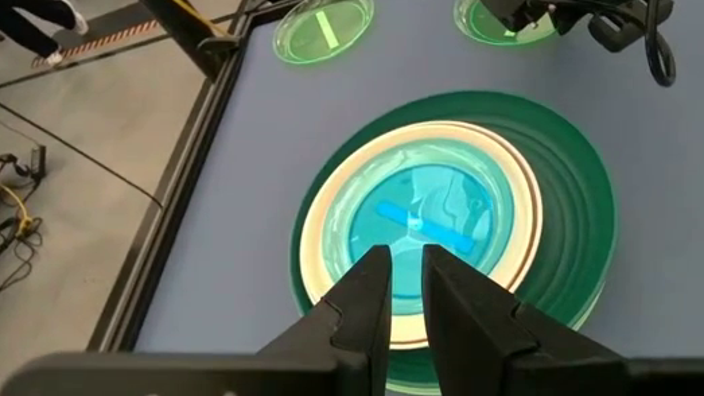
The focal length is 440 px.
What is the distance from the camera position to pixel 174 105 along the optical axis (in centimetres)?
249.8

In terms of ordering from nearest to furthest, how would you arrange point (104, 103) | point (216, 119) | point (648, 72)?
point (648, 72)
point (216, 119)
point (104, 103)

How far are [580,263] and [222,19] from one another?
3.038m

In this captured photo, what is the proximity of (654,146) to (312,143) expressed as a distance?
1.110ft

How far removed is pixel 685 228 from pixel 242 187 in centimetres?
42.7

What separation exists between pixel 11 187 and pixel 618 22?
125.55 inches

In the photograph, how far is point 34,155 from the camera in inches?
106.76

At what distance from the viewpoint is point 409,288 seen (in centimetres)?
31.8

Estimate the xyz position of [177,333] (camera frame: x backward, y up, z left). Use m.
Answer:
(-0.431, -0.132, 0.171)

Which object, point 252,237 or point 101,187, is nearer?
point 252,237

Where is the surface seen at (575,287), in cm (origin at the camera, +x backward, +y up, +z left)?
(-26.7, -5.6, -14.0)

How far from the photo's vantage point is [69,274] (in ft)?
6.634

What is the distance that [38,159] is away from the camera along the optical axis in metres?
2.670

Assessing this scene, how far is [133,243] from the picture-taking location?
1.969 m

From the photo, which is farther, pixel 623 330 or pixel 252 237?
pixel 252 237

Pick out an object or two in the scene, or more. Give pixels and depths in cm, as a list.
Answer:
- small blue plate (421,217): 35.4 cm

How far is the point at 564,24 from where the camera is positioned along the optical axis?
405mm

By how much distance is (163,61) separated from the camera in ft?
9.438
